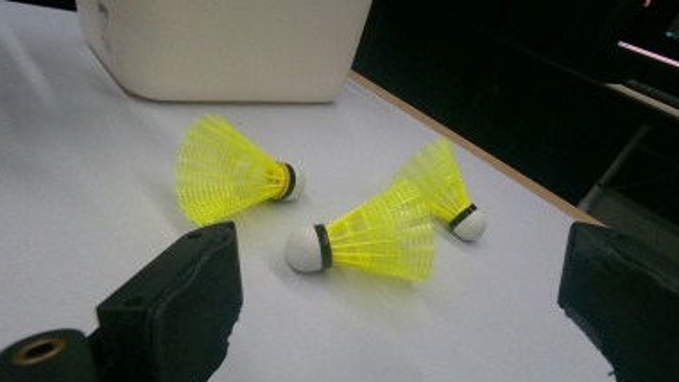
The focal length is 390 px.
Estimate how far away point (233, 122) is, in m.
0.355
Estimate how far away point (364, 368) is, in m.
0.192
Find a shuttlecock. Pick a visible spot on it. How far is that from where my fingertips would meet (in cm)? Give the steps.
Where the fingertips would meet: at (398, 245), depth: about 11.2 cm
Shuttlecock: at (378, 239), depth: about 22.0 cm
Forward = object depth - fingertip depth = 22.0 - 11.2 = 10.8 cm
Right of the fingertips: about -0.3 cm
Down from the fingertips: about 0.5 cm
Distance = sqrt(forward^2 + right^2 + down^2) = sqrt(10.8^2 + (-0.3)^2 + 0.5^2) = 10.8 cm
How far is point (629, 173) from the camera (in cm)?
148.3
